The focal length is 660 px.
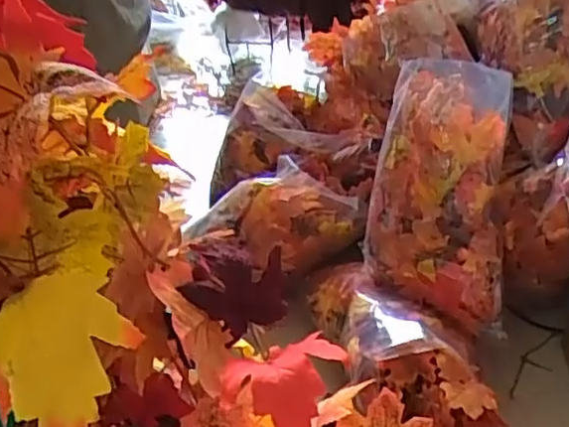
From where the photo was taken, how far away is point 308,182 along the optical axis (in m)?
1.34

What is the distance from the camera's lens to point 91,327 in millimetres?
362

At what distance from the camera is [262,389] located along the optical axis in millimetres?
430

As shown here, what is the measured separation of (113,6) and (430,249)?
4.008ft

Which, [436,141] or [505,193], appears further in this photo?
[505,193]

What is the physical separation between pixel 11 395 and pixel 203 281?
17.7 cm

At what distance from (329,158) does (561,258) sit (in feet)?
1.91

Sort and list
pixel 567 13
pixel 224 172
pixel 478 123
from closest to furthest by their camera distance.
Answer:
pixel 478 123 → pixel 567 13 → pixel 224 172

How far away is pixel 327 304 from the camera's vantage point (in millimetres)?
1268

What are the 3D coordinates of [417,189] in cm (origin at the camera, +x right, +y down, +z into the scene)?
(22.6, -4.1, 110.7)

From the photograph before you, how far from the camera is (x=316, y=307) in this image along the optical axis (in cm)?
133.8

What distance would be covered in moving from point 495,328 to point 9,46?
0.97 m

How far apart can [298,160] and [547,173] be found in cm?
54.0

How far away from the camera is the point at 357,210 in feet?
4.47

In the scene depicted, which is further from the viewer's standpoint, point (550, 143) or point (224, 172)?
point (224, 172)

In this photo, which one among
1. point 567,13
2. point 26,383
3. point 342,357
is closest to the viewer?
point 26,383

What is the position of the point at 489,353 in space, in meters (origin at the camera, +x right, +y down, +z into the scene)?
(0.393, 0.268, 1.245)

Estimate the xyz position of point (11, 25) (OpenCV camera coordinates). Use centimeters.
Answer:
(-14.5, -10.0, 36.0)

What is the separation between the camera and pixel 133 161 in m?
0.51

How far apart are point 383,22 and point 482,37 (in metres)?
0.23

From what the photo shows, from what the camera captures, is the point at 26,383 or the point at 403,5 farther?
the point at 403,5

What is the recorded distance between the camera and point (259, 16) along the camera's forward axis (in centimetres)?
249.4

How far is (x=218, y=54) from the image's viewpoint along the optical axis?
2.61 m
